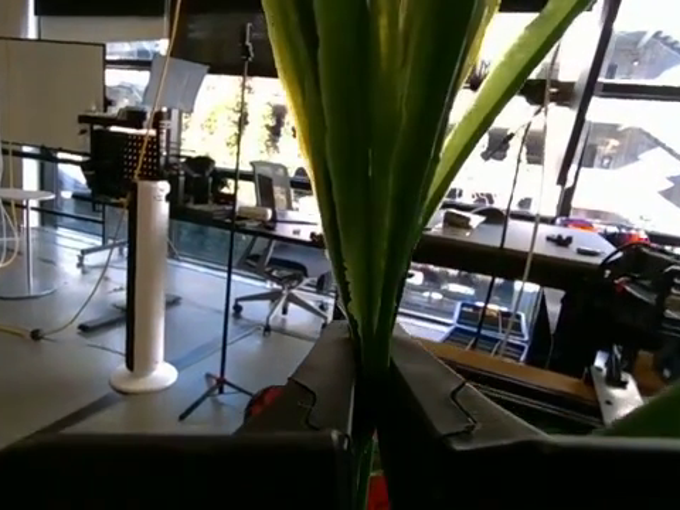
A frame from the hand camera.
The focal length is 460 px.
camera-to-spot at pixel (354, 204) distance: 0.08 m.
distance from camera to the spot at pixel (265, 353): 2.47 m.
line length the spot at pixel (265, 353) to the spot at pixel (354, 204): 2.48 m.
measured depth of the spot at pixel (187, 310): 2.94 m.
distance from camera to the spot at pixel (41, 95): 3.22 m.
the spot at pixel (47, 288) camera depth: 3.02 m.
